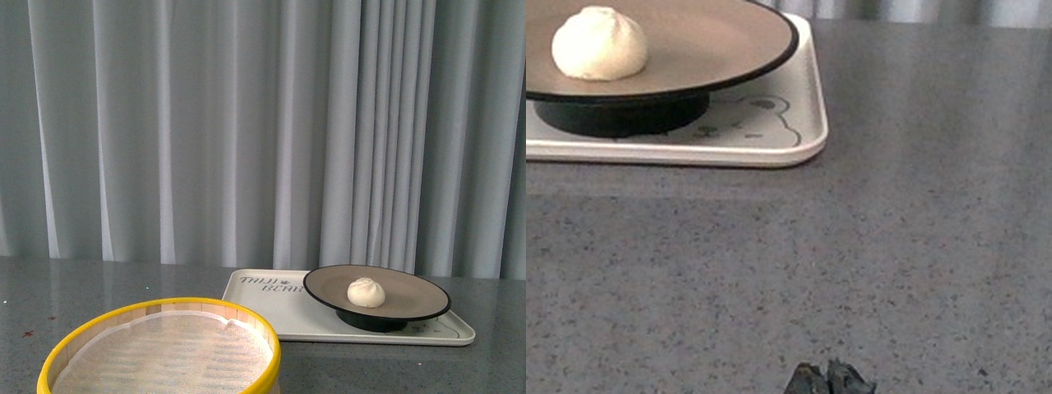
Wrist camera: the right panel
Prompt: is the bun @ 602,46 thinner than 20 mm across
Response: No

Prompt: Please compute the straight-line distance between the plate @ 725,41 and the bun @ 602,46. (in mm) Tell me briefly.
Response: They're about 97 mm apart.

